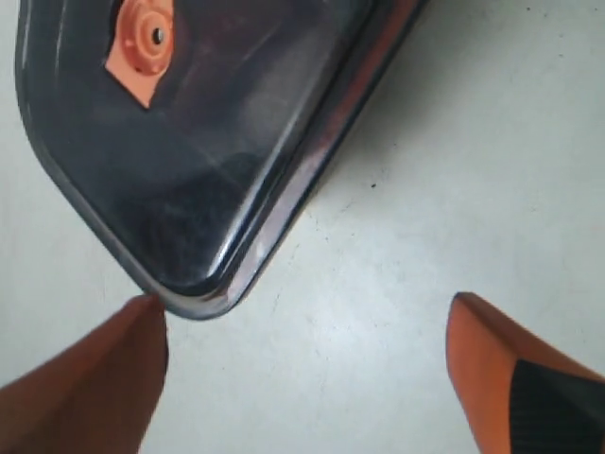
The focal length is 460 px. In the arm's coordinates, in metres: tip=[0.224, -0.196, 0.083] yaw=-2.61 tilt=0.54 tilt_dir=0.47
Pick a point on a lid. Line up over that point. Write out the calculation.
Lid: at (175, 113)
Where the gripper would land: (420, 221)
Offset right in the image ≈ -0.069 m
Offset up in the image ≈ 0.047 m
Image right, in the arm's axes = (cos(yaw), sin(yaw)) = (cos(-2.61), sin(-2.61)) = (-0.862, -0.507)
Image up, in the arm's axes = (-sin(yaw), cos(yaw)) = (0.507, -0.862)
Move = offset right × image right + offset up × image up = -0.069 × (-0.862, -0.507) + 0.047 × (0.507, -0.862) = (0.083, -0.006) m
Target = tip + move = (0.224, -0.196) + (0.083, -0.006) = (0.307, -0.202) m
Length of the move = √(0.083² + (-0.006)²) = 0.083 m
Lined up to begin with (within 0.02 m)? 0.083 ≥ 0.02, so no
